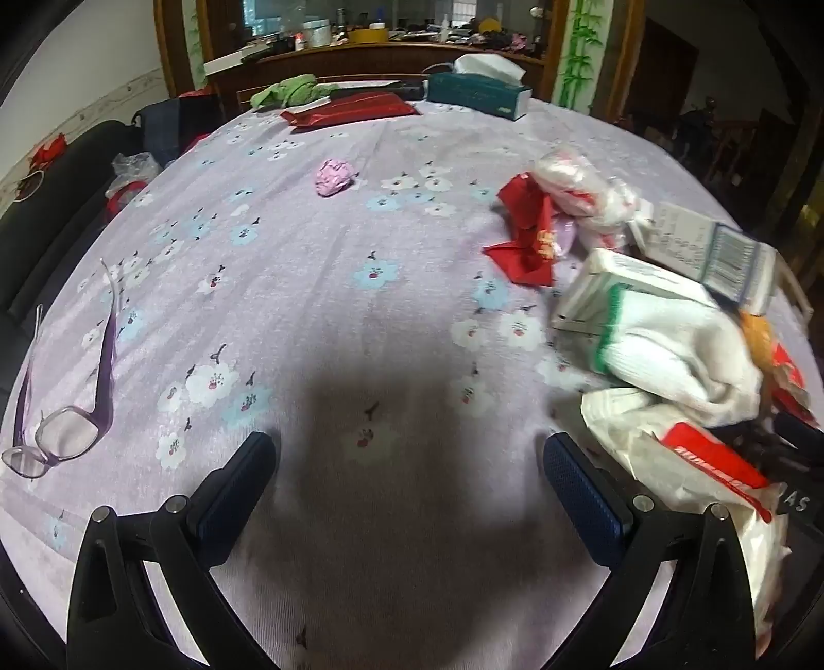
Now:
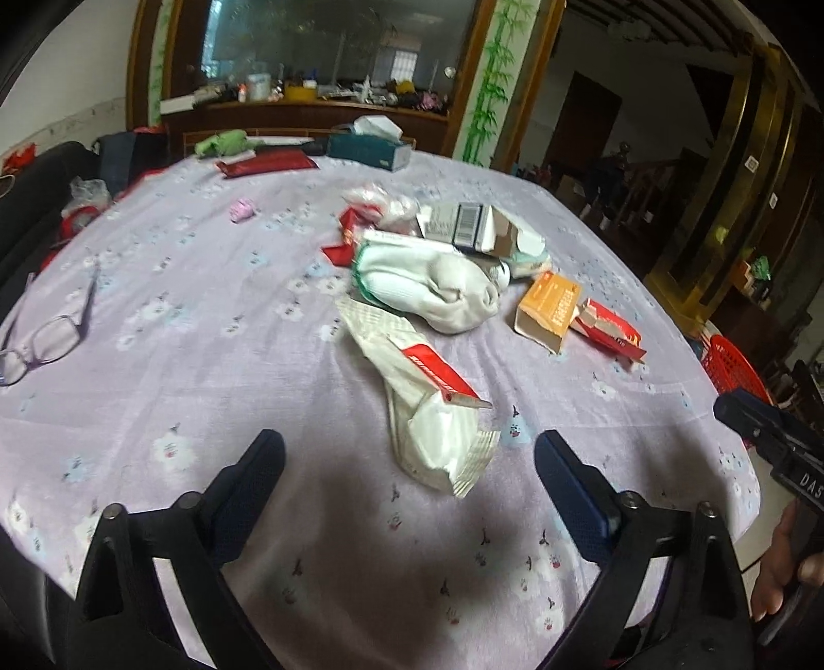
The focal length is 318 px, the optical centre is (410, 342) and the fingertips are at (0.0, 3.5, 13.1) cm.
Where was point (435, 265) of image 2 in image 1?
[711, 341]
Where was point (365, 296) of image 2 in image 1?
[595, 366]
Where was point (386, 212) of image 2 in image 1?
[603, 207]
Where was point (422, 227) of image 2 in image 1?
[636, 231]
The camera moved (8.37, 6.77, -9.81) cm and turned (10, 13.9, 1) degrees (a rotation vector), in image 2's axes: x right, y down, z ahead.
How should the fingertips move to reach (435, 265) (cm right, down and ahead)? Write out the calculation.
Match in image 1: (711, 341)
Lens distortion: too large to triangulate
Depth ≈ 21.0 cm
Right of the camera = (x - centre x) * depth / focal length = (435 - 410) * 21.0 / 318 = 1.7 cm
Down from the camera = (y - centre y) * depth / focal length = (265 - 342) * 21.0 / 318 = -5.1 cm
From the fingertips = (right, down, depth) - fingertips = (1.7, -5.1, 21.0) - (0.0, 3.5, 13.1) = (1.7, -8.6, 7.9) cm
If I closed now, would that point be between the fingertips? no
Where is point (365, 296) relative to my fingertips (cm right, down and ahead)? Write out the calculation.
Match in image 1: (595, 366)
Lens distortion: too large to triangulate
Depth ≈ 23.1 cm
Right of the camera = (x - centre x) * depth / focal length = (365 - 410) * 23.1 / 318 = -3.3 cm
Down from the camera = (y - centre y) * depth / focal length = (296 - 342) * 23.1 / 318 = -3.3 cm
From the fingertips = (right, down, depth) - fingertips = (-3.3, -3.3, 23.1) - (0.0, 3.5, 13.1) = (-3.3, -6.8, 10.0) cm
If I closed now, would that point be between the fingertips? no
